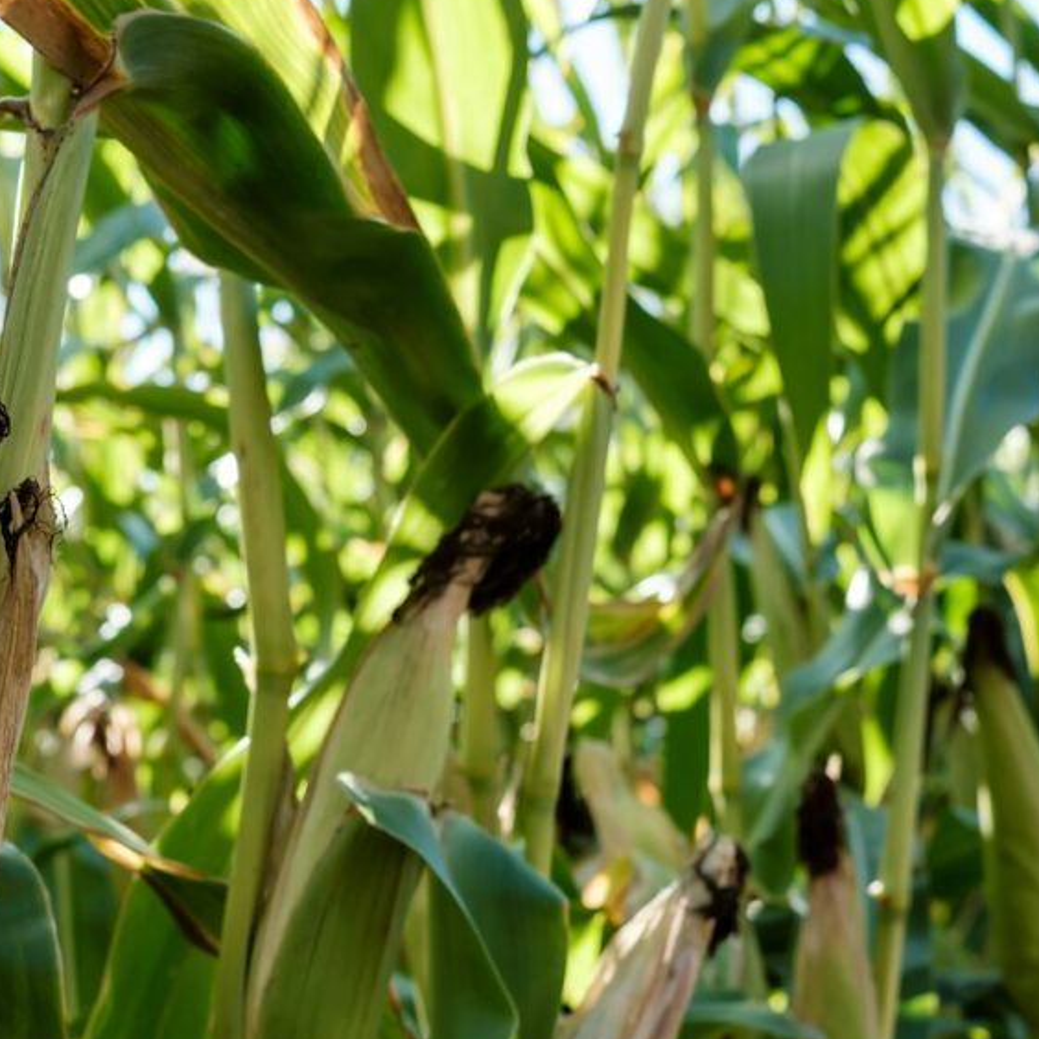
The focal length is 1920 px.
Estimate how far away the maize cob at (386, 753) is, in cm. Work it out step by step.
Endpoints: (516, 482), (259, 1010)
Actual size ≈ 26.7 cm
Apparent size = sqrt((516 - 259)^2 + (1010 - 482)^2) = 587 px
Depth = focal length * actual size / apparent size = 1920 * 26.7 / 587 = 87.3 cm
